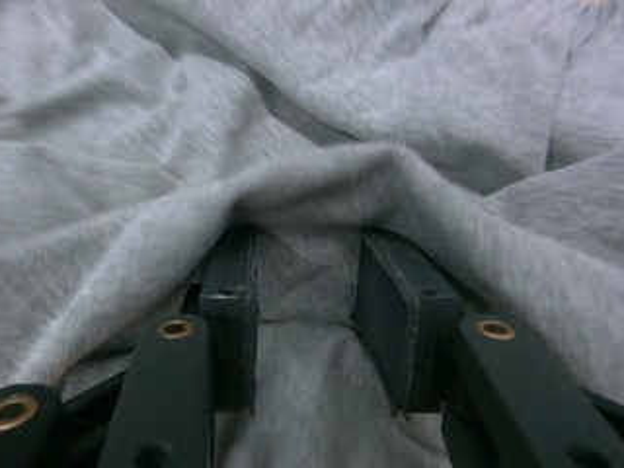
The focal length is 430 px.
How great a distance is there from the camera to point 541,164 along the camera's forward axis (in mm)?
132

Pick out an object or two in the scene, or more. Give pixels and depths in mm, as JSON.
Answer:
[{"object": "cloth", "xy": [104, 166], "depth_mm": 149}]

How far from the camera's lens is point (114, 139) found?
16.1 centimetres

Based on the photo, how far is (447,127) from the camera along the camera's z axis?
0.141 meters

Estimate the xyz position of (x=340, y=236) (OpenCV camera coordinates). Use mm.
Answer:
(7, 1, 104)

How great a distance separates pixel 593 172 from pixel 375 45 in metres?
0.088

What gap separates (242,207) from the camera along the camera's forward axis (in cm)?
9.5

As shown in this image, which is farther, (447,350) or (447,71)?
(447,71)

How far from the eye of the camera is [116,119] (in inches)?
6.56

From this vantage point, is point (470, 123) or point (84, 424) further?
point (470, 123)

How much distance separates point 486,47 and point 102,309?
15.0cm

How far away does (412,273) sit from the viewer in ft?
0.268

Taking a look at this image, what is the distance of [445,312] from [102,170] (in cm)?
12.8

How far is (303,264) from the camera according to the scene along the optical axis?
0.105 meters

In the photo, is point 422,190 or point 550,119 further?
point 550,119

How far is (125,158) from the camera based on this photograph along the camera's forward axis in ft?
0.514

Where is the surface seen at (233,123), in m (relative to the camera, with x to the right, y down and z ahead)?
(-0.030, -0.042, 0.159)

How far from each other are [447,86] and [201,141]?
0.293 feet
